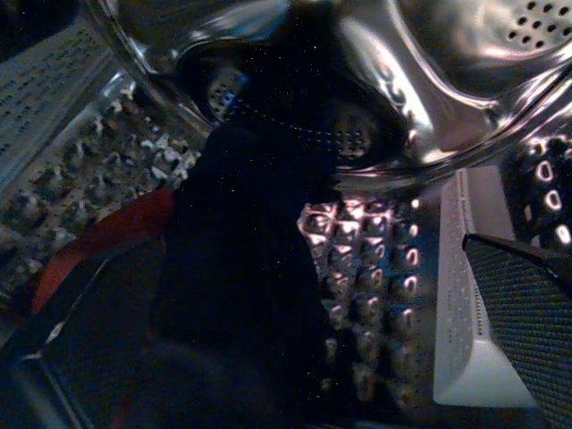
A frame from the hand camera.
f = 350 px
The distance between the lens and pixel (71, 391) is 0.06 m.
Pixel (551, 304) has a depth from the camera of 0.07 m.
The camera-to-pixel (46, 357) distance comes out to 0.06 m.
